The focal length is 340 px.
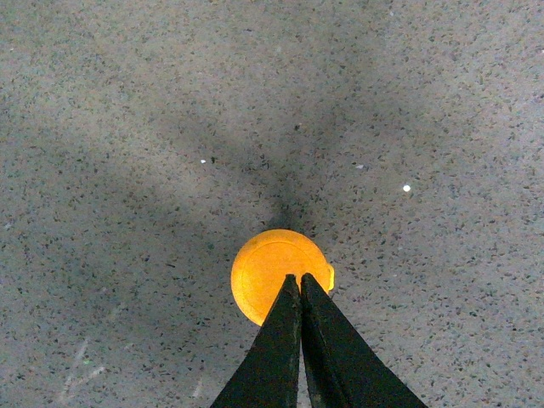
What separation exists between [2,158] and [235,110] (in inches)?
5.91

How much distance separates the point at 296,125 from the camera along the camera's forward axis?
19.9 centimetres

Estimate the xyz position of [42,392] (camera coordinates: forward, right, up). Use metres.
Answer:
(0.191, -0.130, -0.105)

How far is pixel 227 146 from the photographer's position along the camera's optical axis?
20.1cm

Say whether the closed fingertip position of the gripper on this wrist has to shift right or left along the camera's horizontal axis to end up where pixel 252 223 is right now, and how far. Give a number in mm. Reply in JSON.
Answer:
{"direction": "left", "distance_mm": 19}

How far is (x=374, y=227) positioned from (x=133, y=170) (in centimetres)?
14.5

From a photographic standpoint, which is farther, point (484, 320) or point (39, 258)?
point (39, 258)

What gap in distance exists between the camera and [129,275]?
0.639 ft

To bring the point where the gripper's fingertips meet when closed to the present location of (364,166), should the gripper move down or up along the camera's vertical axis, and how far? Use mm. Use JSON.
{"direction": "up", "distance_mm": 46}

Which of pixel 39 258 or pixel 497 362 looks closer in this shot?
pixel 497 362

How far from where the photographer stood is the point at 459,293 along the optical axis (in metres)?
0.180

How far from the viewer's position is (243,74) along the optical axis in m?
0.206

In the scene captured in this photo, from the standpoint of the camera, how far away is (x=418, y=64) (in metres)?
0.200

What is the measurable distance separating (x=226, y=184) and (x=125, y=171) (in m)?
0.063

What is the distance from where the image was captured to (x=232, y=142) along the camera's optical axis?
20.1cm

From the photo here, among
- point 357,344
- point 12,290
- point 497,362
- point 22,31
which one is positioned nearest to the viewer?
point 357,344

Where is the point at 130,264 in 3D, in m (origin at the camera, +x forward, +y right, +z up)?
(0.195, -0.082, -0.033)

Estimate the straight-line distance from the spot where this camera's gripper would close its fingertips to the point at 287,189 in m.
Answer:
0.100

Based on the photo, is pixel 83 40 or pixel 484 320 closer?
pixel 484 320

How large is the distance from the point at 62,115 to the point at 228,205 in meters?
0.122

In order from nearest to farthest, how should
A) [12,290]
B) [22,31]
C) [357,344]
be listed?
[357,344] → [12,290] → [22,31]

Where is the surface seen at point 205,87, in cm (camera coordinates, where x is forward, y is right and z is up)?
(20.7, -4.1, 7.4)

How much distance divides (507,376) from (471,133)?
0.432ft

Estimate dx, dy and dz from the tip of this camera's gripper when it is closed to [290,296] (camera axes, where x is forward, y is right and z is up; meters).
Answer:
(-0.014, -0.003, 0.000)

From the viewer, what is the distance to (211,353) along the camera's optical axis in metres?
0.185

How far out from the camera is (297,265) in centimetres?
12.1

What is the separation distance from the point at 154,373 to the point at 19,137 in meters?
0.168
